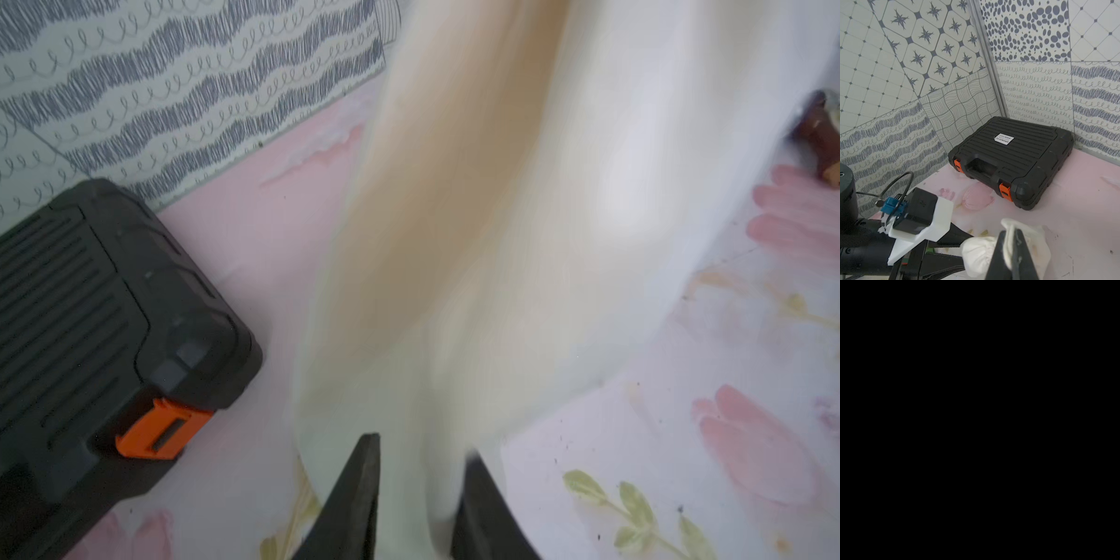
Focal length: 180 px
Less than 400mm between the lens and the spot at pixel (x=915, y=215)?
yes
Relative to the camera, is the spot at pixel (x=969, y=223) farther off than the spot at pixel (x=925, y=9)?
no
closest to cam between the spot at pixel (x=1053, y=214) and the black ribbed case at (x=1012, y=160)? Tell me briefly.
The spot at pixel (x=1053, y=214), it seems.
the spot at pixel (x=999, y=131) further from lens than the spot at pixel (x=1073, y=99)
yes
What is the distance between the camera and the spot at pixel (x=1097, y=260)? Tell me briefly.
Estimated at 315mm.
